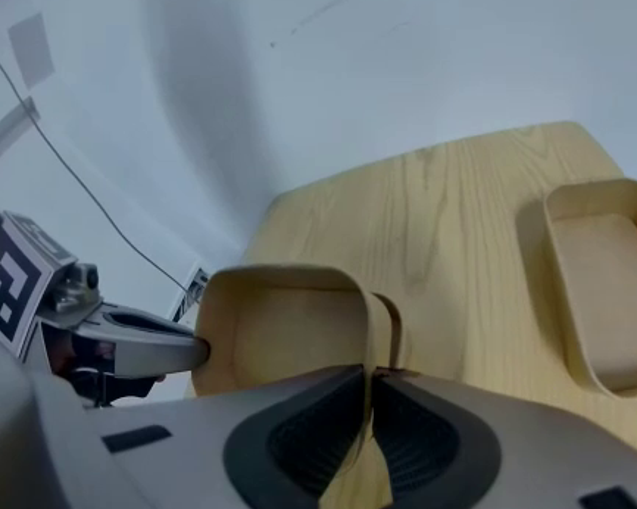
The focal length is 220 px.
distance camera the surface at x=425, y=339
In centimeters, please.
16.1 centimeters
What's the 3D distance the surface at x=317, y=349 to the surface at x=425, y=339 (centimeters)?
9.0 centimeters
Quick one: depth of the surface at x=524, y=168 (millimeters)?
179 millimeters
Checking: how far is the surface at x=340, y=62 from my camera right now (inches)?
9.9 inches
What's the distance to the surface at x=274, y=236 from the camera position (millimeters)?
413 millimeters
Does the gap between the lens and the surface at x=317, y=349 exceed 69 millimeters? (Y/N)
Y
